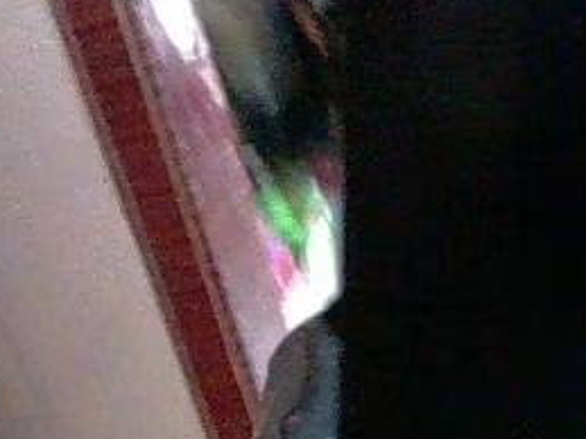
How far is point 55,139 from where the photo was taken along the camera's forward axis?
0.869 m

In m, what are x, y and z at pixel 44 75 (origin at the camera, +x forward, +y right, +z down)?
(0.852, -0.217, -0.123)

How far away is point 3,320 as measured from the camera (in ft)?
3.123

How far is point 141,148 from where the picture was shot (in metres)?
0.841

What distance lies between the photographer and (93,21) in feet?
2.679

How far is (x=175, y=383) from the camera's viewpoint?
92.0cm

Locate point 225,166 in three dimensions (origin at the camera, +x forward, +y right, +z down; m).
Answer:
(0.933, -0.066, -0.050)

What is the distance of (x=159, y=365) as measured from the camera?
918 mm

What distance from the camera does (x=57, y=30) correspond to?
0.834 meters

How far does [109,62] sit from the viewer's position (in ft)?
2.706

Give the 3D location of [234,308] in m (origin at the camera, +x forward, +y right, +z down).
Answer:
(0.882, -0.056, 0.086)

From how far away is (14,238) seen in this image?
3.006 feet
